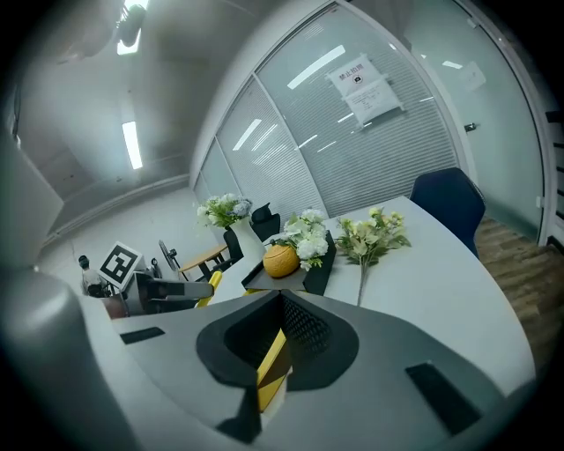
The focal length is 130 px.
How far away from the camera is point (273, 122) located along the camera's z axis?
1.094m

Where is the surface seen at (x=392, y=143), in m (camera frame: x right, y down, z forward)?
(0.723, -0.534, 0.633)

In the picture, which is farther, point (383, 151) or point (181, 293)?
point (383, 151)

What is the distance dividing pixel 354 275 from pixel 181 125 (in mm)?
3787

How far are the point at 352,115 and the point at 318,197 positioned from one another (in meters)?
0.699

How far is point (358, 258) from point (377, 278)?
0.069 metres

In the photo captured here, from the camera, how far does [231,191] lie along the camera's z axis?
2035 millimetres

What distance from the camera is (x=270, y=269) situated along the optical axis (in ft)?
1.016

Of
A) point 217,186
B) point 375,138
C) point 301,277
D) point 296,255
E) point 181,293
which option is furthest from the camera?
point 217,186

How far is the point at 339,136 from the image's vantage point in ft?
2.721

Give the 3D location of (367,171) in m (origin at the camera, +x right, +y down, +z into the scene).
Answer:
(0.613, -0.386, 0.820)

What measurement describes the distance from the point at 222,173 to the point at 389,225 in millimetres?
2290

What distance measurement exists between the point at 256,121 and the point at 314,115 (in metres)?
0.683

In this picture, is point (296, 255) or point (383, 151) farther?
point (383, 151)

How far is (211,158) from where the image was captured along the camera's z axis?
6.799ft

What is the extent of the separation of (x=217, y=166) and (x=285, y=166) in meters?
1.445

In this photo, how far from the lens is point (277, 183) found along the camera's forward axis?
138.1cm

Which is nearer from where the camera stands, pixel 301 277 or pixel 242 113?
pixel 301 277

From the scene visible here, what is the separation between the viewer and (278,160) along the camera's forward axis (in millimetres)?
1249

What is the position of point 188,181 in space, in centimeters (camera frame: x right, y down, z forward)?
(-273.8, -127.3, 334.9)

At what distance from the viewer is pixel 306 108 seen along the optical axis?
2.844 feet

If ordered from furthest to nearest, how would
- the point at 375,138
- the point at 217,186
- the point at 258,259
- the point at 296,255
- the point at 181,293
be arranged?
the point at 217,186 → the point at 375,138 → the point at 258,259 → the point at 296,255 → the point at 181,293

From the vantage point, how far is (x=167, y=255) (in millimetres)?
2366
